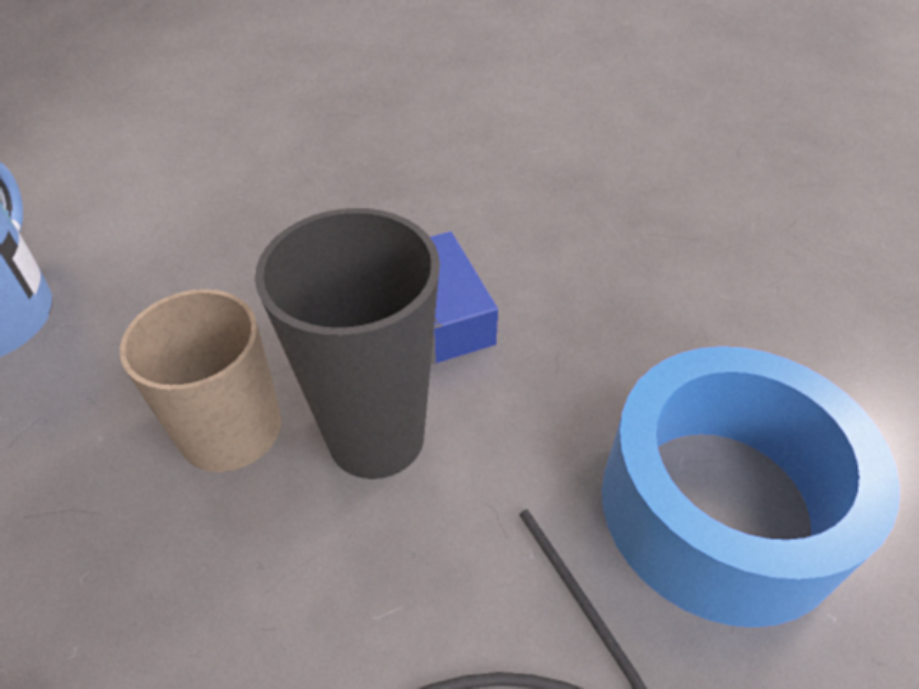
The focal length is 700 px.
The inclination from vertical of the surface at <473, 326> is 0°.
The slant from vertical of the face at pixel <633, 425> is 90°.
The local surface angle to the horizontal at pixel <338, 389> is 85°.
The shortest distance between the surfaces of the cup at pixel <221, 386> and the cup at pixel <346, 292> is 1.5 centimeters.
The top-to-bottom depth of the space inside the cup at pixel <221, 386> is 6.0 centimeters.
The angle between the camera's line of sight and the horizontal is 49°.
